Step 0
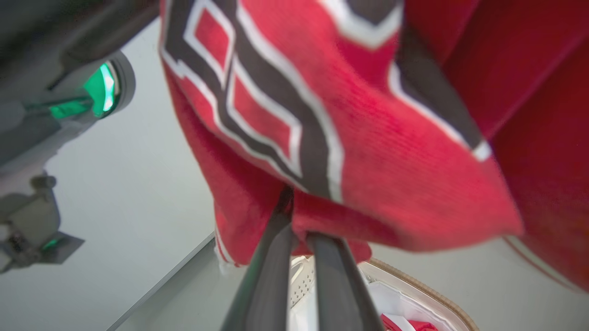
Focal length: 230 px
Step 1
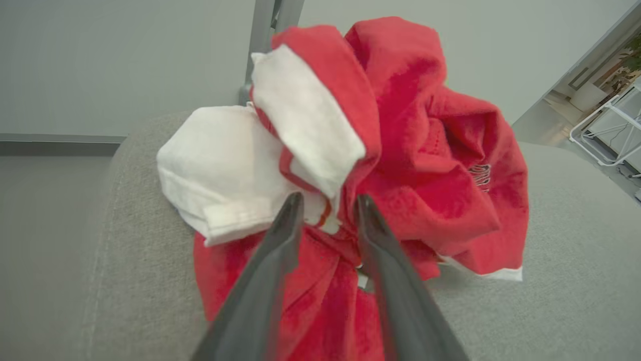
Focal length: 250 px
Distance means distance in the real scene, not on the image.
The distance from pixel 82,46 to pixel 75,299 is 43.4 centimetres.
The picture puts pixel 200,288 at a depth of 13.7 centimetres.
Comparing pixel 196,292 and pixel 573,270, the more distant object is pixel 573,270.
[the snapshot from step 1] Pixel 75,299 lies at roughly 14.7 centimetres from the camera.
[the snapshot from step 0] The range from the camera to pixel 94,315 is 43.9 centimetres.
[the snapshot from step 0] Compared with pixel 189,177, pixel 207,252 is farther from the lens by 13.5 centimetres.
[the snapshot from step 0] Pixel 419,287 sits 33.6 centimetres from the camera.
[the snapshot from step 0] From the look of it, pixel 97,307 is 44.0 centimetres from the camera.
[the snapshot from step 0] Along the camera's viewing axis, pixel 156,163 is 45.5 centimetres out.
